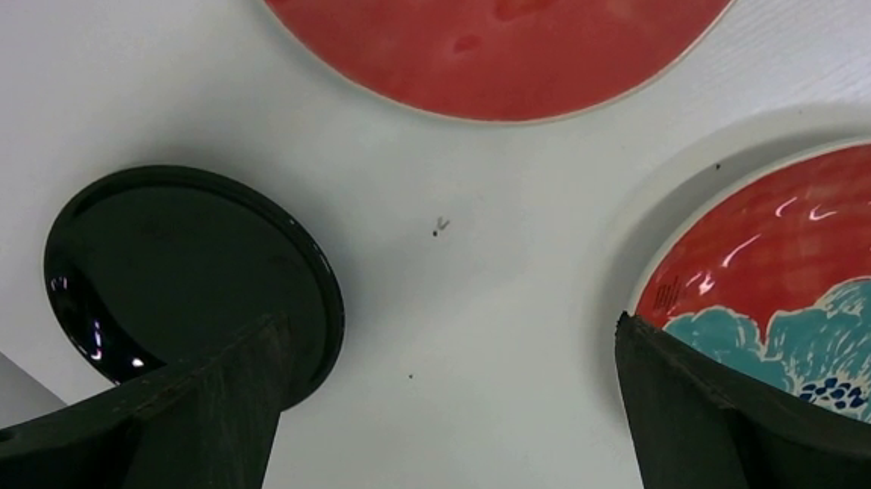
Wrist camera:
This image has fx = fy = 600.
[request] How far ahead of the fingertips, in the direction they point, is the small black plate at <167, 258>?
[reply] 10.6 cm
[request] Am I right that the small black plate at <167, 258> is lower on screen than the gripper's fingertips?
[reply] no
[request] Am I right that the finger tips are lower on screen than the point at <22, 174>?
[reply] yes
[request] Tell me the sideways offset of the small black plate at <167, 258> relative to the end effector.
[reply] 14.6 cm left
